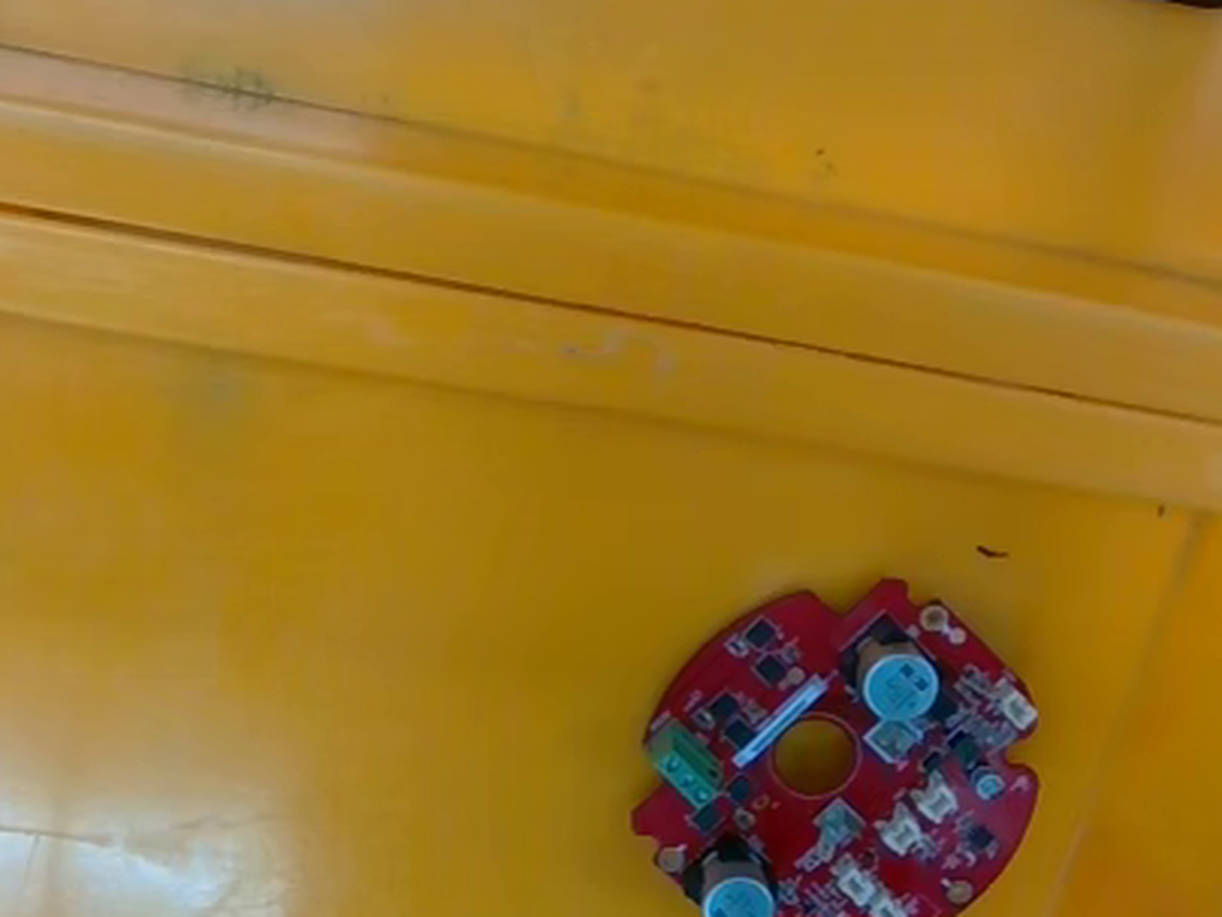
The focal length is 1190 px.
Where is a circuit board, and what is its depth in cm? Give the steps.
Position in the image: (930, 794)
Edges: (704, 909), (975, 638)
Size in the image = sqrt((975 - 704)^2 + (909 - 638)^2) = 383 px
Actual size: about 8.7 cm
Distance = focal length * actual size / size in the image = 1190 * 8.7 / 383 = 27.0 cm
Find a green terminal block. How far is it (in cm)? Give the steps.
Position in the image: (698, 776)
Edges: (656, 734), (715, 794)
Size in the image = sqrt((715 - 656)^2 + (794 - 734)^2) = 84 px
Actual size: about 1.9 cm
Distance = focal length * actual size / size in the image = 1190 * 1.9 / 84 = 26.9 cm
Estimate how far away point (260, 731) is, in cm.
27.4
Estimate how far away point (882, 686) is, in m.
0.255
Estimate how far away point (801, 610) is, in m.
0.269
